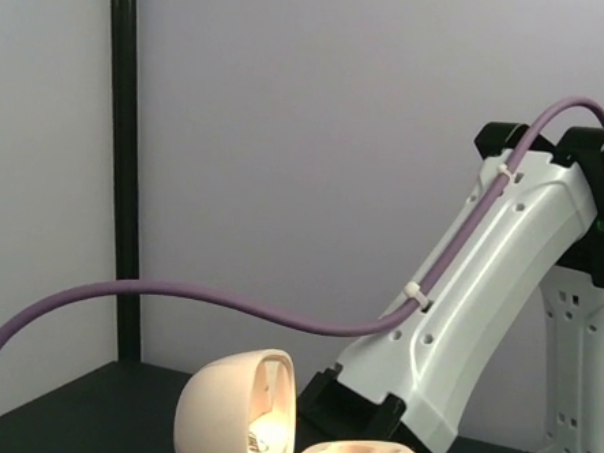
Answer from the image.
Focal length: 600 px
Is the spot at (334, 143) at a shallower depth than the spot at (186, 280)? -> yes
Estimate depth: the spot at (27, 133). -> 858 millimetres
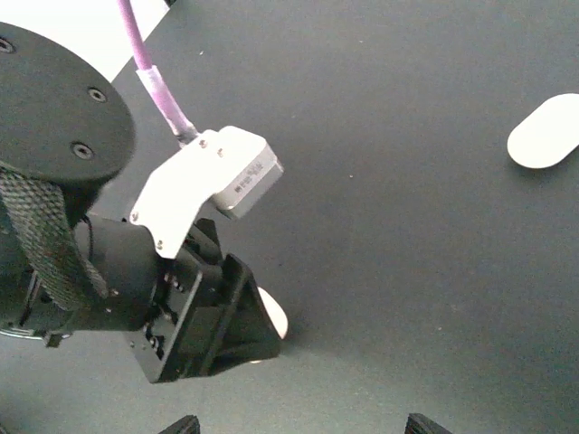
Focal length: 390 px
Is the spot at (21, 344) at a shallower depth than the spot at (183, 66)? -> yes
Estimate depth: the spot at (97, 363). -> 365 millimetres
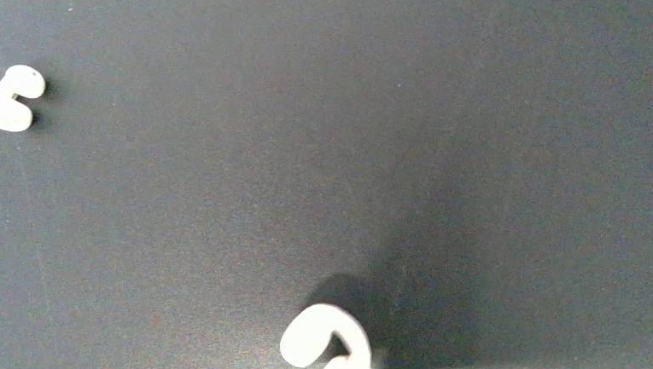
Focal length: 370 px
Is the spot at (65, 38) at a shallower depth than the spot at (388, 49)? -> no
Estimate depth: the spot at (382, 87). -> 121 millimetres
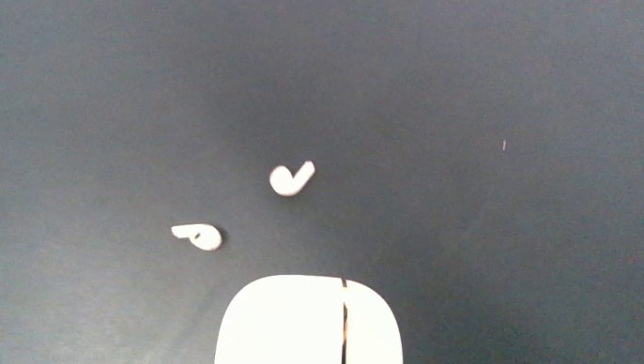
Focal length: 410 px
Is the spot at (387, 60) at a shallower depth than the spot at (322, 187)? -> no
Estimate depth: the spot at (509, 15). -> 341 millimetres
